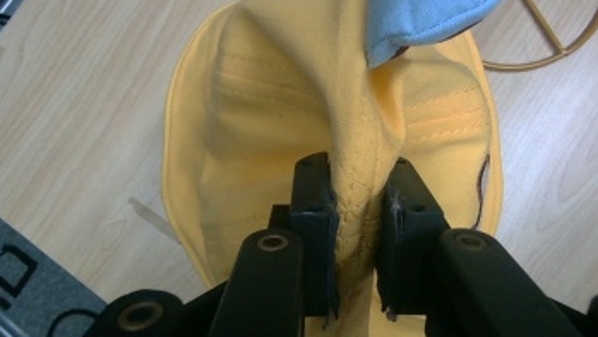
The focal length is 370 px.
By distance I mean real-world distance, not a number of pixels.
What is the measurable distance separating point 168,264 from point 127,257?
0.037m

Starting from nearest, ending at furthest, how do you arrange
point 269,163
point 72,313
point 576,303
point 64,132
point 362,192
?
point 362,192, point 269,163, point 576,303, point 64,132, point 72,313

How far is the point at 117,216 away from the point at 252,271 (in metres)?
0.295

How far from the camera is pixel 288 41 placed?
10.0cm

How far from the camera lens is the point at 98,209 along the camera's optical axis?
325 millimetres

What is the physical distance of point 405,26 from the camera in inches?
3.14

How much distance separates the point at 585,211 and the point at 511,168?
64 mm

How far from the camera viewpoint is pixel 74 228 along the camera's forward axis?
12.84 inches

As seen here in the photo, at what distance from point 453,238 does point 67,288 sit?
117.6 cm

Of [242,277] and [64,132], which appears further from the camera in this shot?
[64,132]

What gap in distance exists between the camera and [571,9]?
291 millimetres

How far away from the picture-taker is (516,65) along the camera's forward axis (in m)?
0.290

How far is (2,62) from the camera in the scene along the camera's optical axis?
34.7cm

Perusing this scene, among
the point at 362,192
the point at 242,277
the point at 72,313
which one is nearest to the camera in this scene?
the point at 242,277

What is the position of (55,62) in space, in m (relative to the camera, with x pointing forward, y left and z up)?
(0.340, 0.217, 0.095)

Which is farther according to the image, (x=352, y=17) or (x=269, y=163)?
(x=269, y=163)

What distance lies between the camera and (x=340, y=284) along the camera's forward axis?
0.094 meters

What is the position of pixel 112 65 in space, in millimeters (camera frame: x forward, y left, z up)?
(334, 164, 90)

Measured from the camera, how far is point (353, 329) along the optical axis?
9.7 cm

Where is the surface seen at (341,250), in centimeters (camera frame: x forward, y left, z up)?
(9.1, -1.1, -2.0)

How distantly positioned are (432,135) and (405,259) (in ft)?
0.200

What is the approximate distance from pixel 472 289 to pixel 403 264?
2.2 cm

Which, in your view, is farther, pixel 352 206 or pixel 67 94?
pixel 67 94
